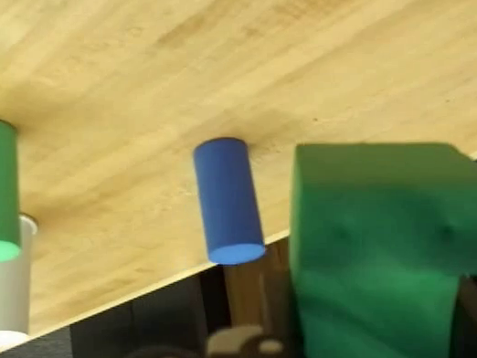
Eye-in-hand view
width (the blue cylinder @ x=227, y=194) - 0.036m.
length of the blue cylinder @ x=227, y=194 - 0.083m.
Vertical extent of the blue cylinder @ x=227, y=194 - 0.071m.
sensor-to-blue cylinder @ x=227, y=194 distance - 0.431m.
